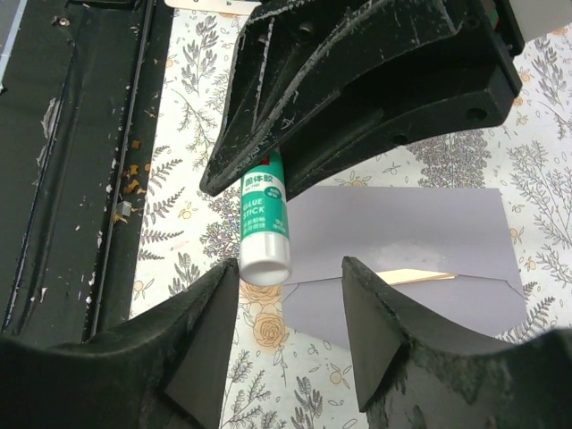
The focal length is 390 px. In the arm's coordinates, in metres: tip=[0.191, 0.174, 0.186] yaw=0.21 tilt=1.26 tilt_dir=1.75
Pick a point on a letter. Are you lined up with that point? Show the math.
Letter: at (414, 277)
Going straight down, the gripper lands at: (289, 266)
Gap right in the image ≈ 0.125 m
Gap up in the image ≈ 0.041 m (measured parallel to the ground, though from here the point appears below the landing spot)
Image right, in the arm's axes = (cos(yaw), sin(yaw)) = (cos(0.21), sin(0.21)) = (0.978, 0.208)
Image up, in the arm's axes = (-sin(yaw), cos(yaw)) = (-0.208, 0.978)
Move = gap right × image right + gap up × image up = 0.125 × (0.978, 0.208) + 0.041 × (-0.208, 0.978) = (0.114, 0.066) m
New position = tip + move = (0.191, 0.174) + (0.114, 0.066) = (0.305, 0.240) m
Distance to move = √(0.114² + 0.066²) = 0.132 m
Lined up (within 0.02 m)? 0.132 ≥ 0.02, so no
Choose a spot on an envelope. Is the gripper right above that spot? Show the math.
Envelope: at (428, 223)
Going straight down, the gripper lands at: (289, 266)
Gap right in the image ≈ 0.146 m
Gap up in the image ≈ 0.094 m
Image right, in the arm's axes = (cos(yaw), sin(yaw)) = (cos(0.21), sin(0.21)) = (0.978, 0.208)
Image up, in the arm's axes = (-sin(yaw), cos(yaw)) = (-0.208, 0.978)
Move = gap right × image right + gap up × image up = 0.146 × (0.978, 0.208) + 0.094 × (-0.208, 0.978) = (0.123, 0.122) m
New position = tip + move = (0.191, 0.174) + (0.123, 0.122) = (0.314, 0.296) m
Distance to move = √(0.123² + 0.122²) = 0.173 m
Lined up (within 0.02 m)? 0.173 ≥ 0.02, so no
